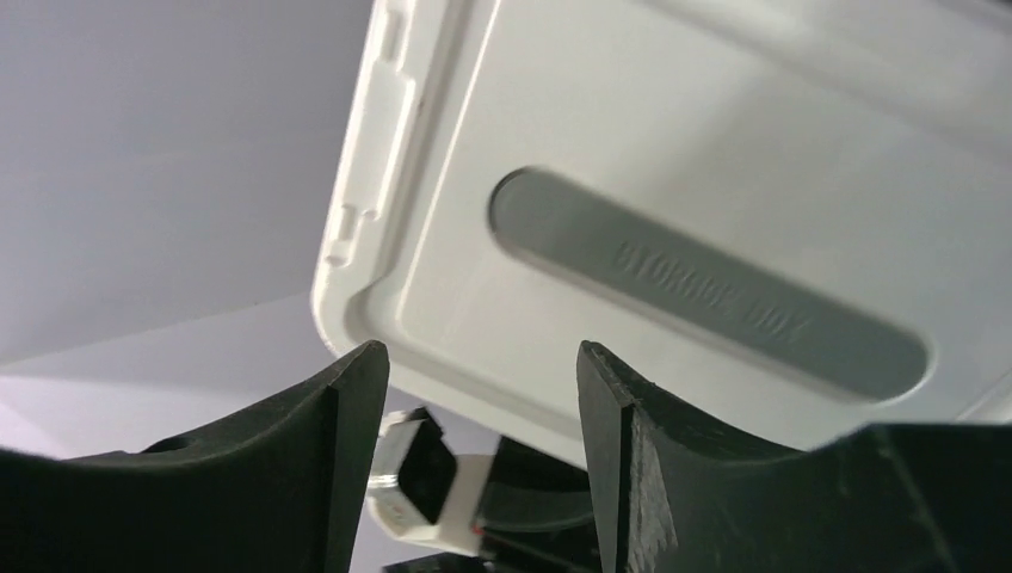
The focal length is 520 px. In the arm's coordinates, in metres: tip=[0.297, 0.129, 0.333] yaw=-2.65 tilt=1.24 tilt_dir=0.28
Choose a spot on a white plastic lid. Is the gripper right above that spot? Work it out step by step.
White plastic lid: pixel (767, 140)
Going straight down, the gripper lands at: (855, 254)
Gap right in the image: about -0.028 m
Gap up in the image: about 0.037 m
Image right, in the arm's axes = (cos(yaw), sin(yaw)) = (cos(-2.65), sin(-2.65)) = (-0.882, -0.472)
Image up, in the arm's axes = (-sin(yaw), cos(yaw)) = (0.472, -0.882)
Move = gap right * image right + gap up * image up = -0.028 * (-0.882, -0.472) + 0.037 * (0.472, -0.882) = (0.042, -0.019) m
Target = tip + move = (0.297, 0.129) + (0.042, -0.019) = (0.339, 0.110) m
Length of the move = sqrt(0.042^2 + (-0.019)^2) = 0.046 m
Lined up (within 0.02 m)? 0.046 >= 0.02, so no
